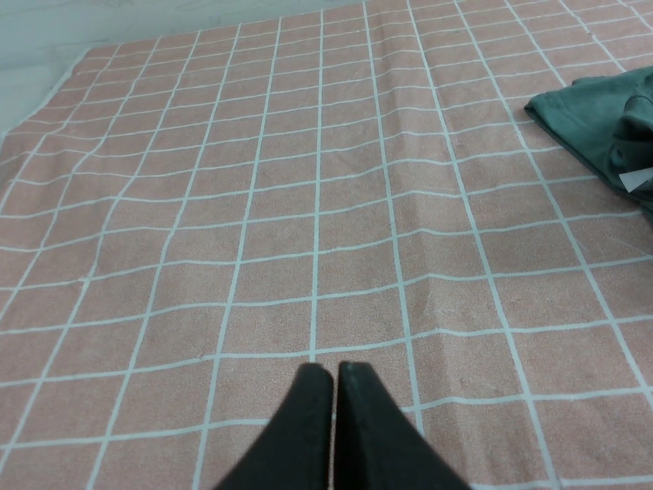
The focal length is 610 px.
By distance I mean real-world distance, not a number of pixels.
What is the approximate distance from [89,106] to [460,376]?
0.47 metres

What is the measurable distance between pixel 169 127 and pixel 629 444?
1.385 feet

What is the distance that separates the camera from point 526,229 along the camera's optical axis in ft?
1.14

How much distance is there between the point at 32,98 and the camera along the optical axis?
66.0 centimetres

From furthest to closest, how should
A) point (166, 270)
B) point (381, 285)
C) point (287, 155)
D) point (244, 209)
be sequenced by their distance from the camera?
point (287, 155) > point (244, 209) > point (166, 270) > point (381, 285)

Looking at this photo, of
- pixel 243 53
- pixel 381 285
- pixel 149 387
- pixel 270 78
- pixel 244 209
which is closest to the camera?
pixel 149 387

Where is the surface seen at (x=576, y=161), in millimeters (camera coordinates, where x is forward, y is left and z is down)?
(393, -158, -53)

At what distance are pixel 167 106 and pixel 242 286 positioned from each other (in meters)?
0.28

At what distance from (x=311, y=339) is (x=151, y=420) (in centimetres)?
8.4

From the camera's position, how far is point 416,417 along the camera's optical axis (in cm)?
26.2

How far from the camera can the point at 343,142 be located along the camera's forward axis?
45.9 centimetres

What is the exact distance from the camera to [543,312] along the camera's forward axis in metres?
0.30

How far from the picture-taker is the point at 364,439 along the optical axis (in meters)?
0.09

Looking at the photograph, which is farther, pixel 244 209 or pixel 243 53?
pixel 243 53

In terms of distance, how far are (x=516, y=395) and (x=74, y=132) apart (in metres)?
0.45

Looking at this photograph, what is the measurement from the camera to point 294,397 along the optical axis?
0.10m

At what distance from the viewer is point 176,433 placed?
274mm

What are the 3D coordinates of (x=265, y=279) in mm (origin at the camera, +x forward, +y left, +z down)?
(349, 35, 20)

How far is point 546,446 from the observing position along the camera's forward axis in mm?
242

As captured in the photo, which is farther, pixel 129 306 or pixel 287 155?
pixel 287 155

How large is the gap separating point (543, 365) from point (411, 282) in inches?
3.22

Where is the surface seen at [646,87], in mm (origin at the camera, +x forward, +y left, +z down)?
(370, -190, -94)
